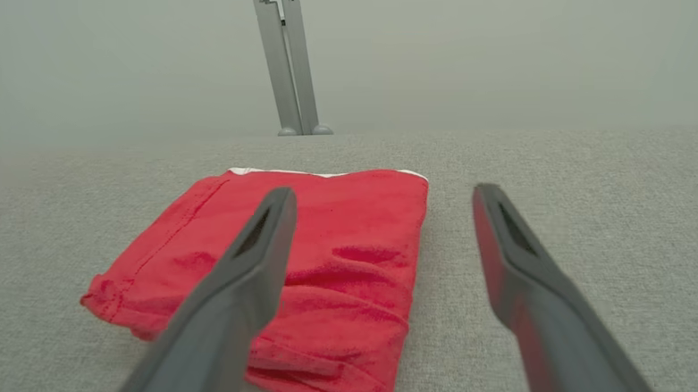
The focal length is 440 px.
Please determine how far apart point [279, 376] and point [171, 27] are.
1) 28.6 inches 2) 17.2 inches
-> 1)
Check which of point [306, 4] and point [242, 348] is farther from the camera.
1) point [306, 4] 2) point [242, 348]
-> 1)
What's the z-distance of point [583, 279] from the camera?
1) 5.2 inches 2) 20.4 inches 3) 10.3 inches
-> 3)
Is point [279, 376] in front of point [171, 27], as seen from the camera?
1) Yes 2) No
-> 1)
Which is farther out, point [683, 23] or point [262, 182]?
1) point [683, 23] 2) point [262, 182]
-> 1)
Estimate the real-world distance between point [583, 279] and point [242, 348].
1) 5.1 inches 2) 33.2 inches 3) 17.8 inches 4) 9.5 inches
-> 4)
